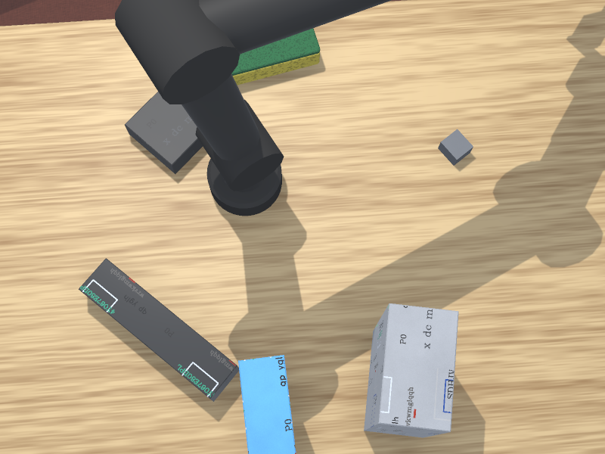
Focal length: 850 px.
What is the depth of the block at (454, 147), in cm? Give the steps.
Physical size ≈ 2.8 cm
Opposite edges: (445, 156), (465, 138)
Apparent size = sqrt((465 - 445)^2 + (156 - 138)^2) = 27 px
Depth = focal length * physical size / apparent size = 850 * 2.8 / 27 = 88.1 cm
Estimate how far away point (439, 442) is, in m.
0.83
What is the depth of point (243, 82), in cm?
93.2
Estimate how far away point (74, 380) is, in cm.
84.7
